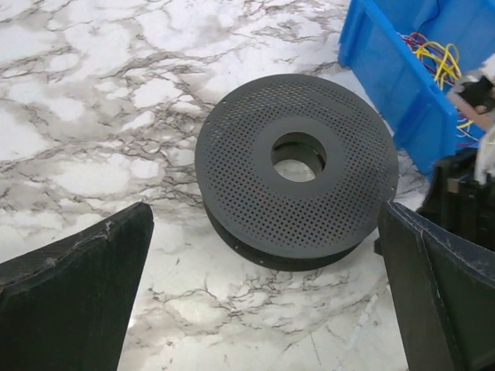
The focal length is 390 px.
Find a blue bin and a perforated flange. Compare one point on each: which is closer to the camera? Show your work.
Blue bin: at (394, 3), depth ≈ 48.8 cm
Perforated flange: at (291, 224), depth ≈ 34.6 cm
Depths: 34.6 < 48.8
Closer: perforated flange
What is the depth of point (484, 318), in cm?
7.4
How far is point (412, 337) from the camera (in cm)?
11.4
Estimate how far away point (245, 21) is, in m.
0.539
